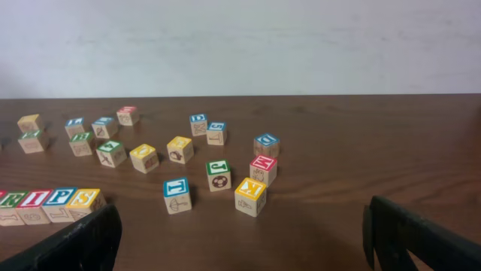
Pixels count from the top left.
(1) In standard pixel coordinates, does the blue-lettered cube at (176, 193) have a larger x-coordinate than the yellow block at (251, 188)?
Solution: no
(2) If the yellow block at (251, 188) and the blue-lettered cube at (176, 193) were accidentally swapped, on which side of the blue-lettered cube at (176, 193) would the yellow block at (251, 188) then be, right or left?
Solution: left
